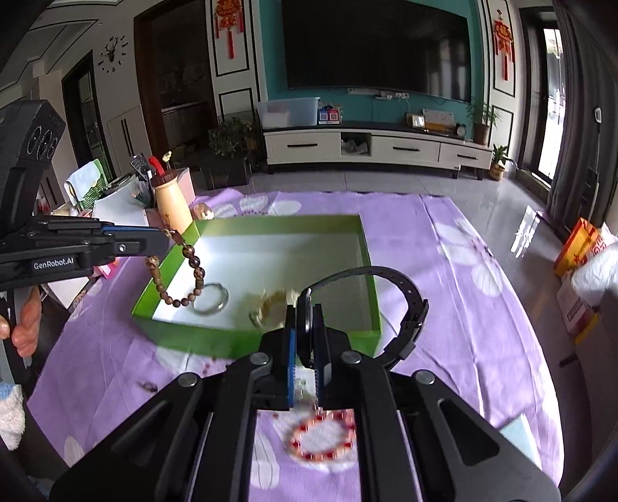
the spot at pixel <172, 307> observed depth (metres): 0.307
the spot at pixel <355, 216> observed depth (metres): 0.348
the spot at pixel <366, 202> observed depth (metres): 0.535
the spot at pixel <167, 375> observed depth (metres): 0.230
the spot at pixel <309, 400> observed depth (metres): 0.211
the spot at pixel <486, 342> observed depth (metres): 0.229
